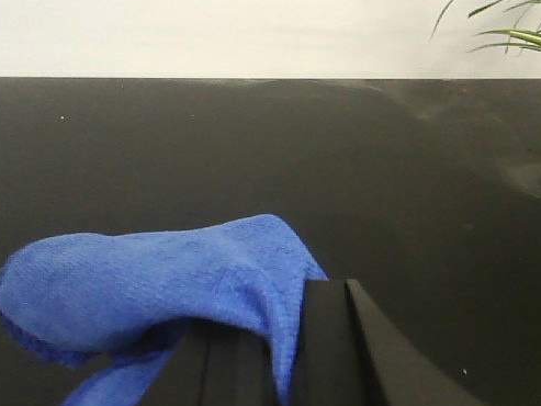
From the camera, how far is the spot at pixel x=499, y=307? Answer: 452 millimetres from the camera.
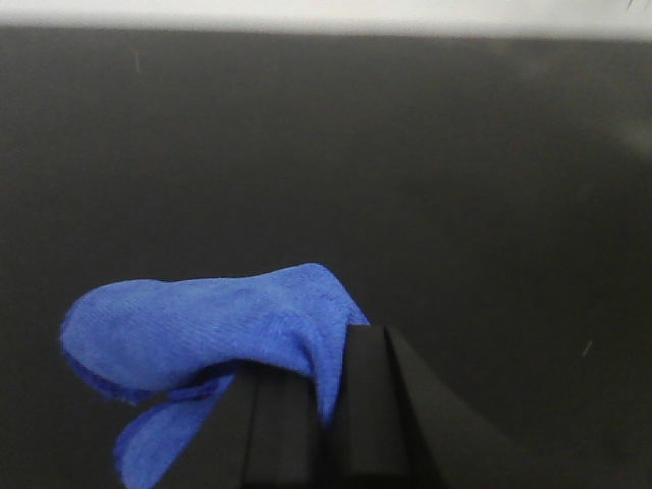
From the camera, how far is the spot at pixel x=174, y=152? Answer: 443 millimetres from the camera.
